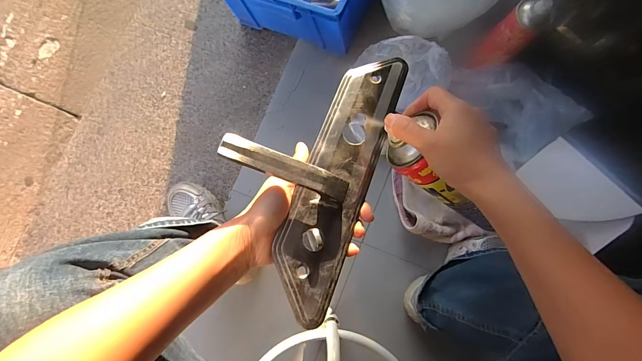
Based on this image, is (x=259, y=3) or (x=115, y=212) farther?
(x=115, y=212)

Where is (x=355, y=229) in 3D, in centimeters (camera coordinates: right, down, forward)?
(3.3, 4.6, 29.8)

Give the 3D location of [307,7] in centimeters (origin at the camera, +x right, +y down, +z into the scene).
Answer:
(-2.5, -31.4, 57.3)

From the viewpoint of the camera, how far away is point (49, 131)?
2.395ft

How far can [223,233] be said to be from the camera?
269 mm

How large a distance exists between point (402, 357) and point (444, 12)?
668 mm

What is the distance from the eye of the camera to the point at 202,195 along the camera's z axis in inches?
25.55

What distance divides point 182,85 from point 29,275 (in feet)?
1.927

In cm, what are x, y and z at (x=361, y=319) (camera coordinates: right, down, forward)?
(8.2, 28.1, 64.4)

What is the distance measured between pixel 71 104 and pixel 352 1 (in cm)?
67.8

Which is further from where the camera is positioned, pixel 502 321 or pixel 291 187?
pixel 502 321

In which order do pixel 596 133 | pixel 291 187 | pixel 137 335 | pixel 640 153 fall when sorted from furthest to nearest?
pixel 596 133 > pixel 640 153 > pixel 291 187 > pixel 137 335

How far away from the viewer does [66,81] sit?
29.22 inches

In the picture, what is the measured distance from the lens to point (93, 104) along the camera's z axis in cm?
73.7

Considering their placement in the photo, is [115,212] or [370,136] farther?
[115,212]

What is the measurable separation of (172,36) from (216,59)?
121mm

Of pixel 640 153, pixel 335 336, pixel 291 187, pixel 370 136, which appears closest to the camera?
pixel 291 187

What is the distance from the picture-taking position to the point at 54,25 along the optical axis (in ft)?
2.489

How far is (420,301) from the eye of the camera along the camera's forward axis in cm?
56.8

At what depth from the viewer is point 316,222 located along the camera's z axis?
0.292 meters

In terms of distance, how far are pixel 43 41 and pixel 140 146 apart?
0.356 meters

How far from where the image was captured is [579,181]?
1.234 feet

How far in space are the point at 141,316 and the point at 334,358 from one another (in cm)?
35.1
